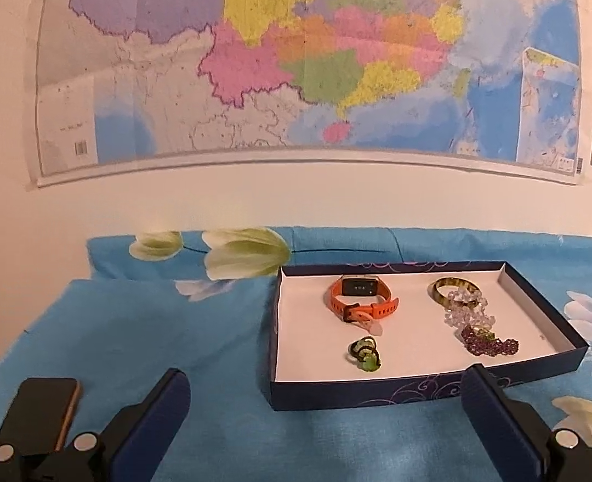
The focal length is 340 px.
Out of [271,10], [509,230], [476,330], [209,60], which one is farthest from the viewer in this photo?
[509,230]

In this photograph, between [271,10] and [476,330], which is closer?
[476,330]

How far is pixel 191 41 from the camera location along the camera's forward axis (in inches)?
15.16

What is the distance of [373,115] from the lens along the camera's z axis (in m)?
0.416

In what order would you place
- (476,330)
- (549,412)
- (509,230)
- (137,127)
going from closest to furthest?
(549,412) → (476,330) → (137,127) → (509,230)

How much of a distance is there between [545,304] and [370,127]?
308 mm

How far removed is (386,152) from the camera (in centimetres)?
43.3

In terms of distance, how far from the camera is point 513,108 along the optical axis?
0.396m

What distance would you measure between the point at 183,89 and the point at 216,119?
67 mm

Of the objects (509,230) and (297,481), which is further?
(509,230)

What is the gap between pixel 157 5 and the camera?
14.27 inches

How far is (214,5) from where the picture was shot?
36.5cm

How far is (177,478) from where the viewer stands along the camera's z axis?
168mm

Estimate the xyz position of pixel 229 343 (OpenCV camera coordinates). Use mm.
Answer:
(-64, 95, 304)

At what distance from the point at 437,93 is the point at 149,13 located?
0.418m

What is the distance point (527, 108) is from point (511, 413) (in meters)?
0.501

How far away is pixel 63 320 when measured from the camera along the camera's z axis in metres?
0.330

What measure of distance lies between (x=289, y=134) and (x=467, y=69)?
266mm

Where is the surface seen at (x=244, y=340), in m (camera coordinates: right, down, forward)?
(-0.050, 0.093, 0.308)

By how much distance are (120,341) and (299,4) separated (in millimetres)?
449

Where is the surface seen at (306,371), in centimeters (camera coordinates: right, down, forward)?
(0.7, 10.9, 26.7)

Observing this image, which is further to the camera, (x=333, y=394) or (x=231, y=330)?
(x=231, y=330)

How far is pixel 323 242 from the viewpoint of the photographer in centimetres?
45.8
